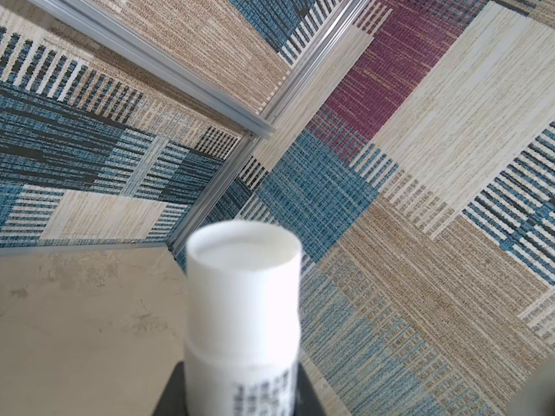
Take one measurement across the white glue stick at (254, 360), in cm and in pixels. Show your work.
Physical size ≈ 2.3 cm
Edge pixels: (184, 359), (296, 361)
Size in the image = sqrt((296 - 184)^2 + (361 - 359)^2) = 112 px
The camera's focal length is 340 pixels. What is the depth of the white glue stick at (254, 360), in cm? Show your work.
Depth = focal length * physical size / size in the image = 340 * 2.3 / 112 = 7.0 cm
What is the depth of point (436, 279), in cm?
60.2
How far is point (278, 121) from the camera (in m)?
0.795
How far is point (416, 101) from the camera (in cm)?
64.3
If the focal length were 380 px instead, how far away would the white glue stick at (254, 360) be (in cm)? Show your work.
Depth = focal length * physical size / size in the image = 380 * 2.3 / 112 = 7.8 cm
